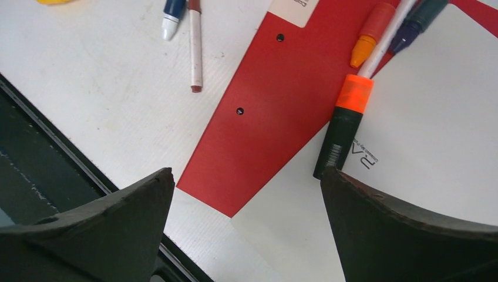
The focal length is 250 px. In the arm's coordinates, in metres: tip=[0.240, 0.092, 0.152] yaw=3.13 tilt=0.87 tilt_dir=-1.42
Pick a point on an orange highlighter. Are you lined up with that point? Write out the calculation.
Orange highlighter: pixel (376, 23)
Going straight down, the gripper lands at: (271, 156)
Offset right in the image ≈ 0.100 m
Offset up in the image ≈ 0.124 m
Image right, in the arm's axes = (cos(yaw), sin(yaw)) = (cos(3.13), sin(3.13)) = (-1.000, 0.012)
Image up, in the arm's axes = (-sin(yaw), cos(yaw)) = (-0.012, -1.000)
Move = offset right × image right + offset up × image up = 0.100 × (-1.000, 0.012) + 0.124 × (-0.012, -1.000) = (-0.101, -0.123) m
New position = tip + move = (0.240, 0.092) + (-0.101, -0.123) = (0.139, -0.031) m
Length of the move = √((-0.101)² + (-0.123)²) = 0.159 m
Lined up (within 0.02 m)? 0.159 ≥ 0.02, so no
